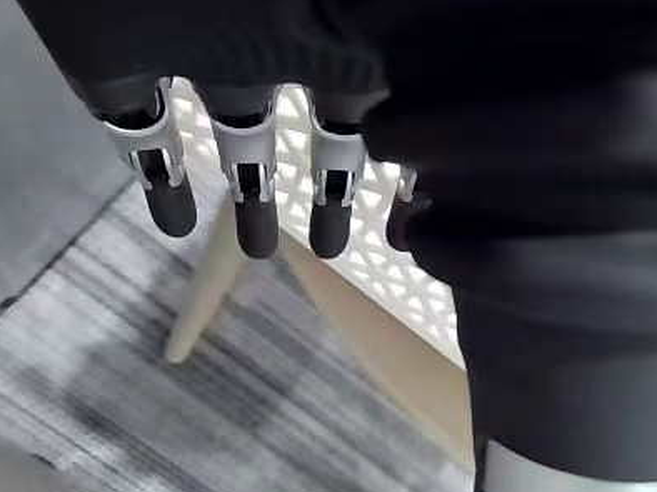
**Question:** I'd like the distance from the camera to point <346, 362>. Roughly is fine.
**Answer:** 24 inches.

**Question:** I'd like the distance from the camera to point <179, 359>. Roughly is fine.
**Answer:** 21 inches.

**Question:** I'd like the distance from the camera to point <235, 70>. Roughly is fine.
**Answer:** 4 inches.

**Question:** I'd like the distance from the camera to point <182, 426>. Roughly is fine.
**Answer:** 21 inches.

